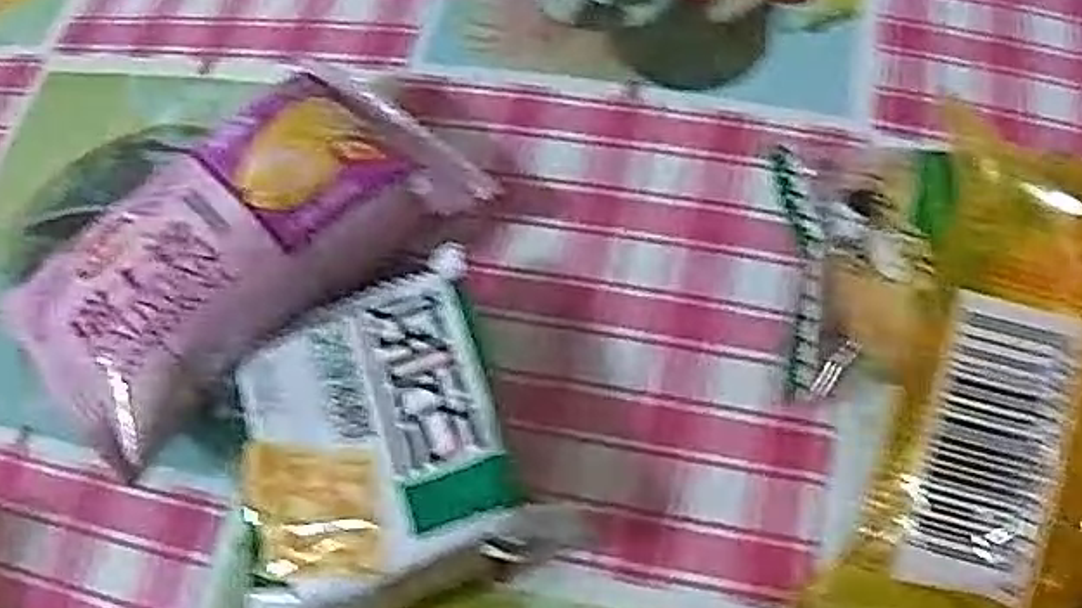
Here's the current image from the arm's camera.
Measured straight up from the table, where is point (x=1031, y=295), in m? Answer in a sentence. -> Its height is 0.053 m.
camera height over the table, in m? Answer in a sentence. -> It's 0.201 m up.
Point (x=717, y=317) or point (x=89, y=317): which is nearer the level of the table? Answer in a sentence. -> Point (x=717, y=317) is lower.
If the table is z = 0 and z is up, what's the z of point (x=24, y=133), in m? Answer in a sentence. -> It's 0.000 m up.
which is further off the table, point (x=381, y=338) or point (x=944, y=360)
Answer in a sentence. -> Point (x=944, y=360) is higher.
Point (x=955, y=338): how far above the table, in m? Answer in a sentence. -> It's 0.046 m up.
